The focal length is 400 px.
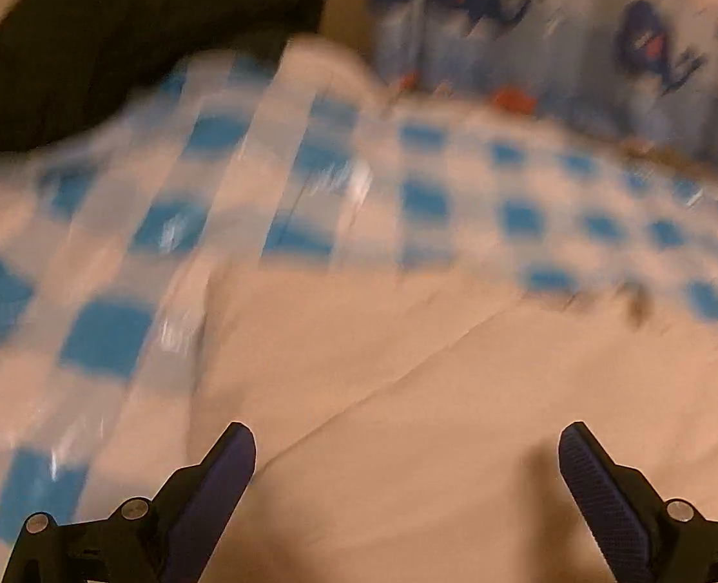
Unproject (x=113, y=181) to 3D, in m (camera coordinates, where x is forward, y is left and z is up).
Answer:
(0.290, 0.213, 0.097)

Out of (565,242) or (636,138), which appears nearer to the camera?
(565,242)

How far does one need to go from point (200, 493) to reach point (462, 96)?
0.83 m

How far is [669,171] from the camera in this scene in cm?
50.1

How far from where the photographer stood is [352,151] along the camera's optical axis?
1.338ft

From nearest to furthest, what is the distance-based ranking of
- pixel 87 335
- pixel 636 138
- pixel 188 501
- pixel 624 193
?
pixel 188 501 → pixel 87 335 → pixel 624 193 → pixel 636 138

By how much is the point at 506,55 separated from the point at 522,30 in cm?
6.7

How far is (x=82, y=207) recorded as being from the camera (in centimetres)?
26.4

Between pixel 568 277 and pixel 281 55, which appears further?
pixel 281 55

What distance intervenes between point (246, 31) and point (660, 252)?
0.61 m

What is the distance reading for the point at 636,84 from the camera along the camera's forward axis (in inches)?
23.76

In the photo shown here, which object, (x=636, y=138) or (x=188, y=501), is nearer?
(x=188, y=501)

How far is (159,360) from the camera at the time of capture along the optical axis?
0.658 feet

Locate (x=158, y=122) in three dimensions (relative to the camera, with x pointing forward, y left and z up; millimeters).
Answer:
(361, 217, 180)

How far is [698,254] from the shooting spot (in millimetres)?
375

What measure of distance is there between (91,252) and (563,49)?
870 mm

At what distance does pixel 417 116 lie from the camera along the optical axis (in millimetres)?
499

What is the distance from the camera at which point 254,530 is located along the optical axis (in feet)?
0.41

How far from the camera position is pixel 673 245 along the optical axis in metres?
0.38

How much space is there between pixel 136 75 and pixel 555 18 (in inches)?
29.87

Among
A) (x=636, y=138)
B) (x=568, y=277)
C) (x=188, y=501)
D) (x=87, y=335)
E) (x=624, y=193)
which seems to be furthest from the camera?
(x=636, y=138)

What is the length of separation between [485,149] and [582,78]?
0.46m

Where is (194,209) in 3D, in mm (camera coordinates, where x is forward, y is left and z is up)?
(310, 138, 69)
